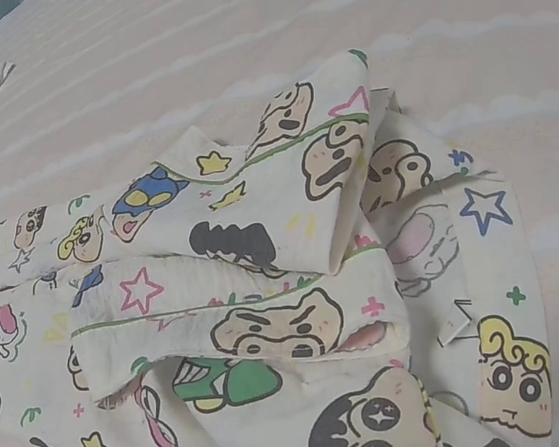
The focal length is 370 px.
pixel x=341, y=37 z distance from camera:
278 millimetres
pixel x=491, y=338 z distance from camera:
150 millimetres
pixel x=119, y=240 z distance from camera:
193 millimetres
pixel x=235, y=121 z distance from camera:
267 millimetres
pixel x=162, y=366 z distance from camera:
132 millimetres
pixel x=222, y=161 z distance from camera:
232 millimetres
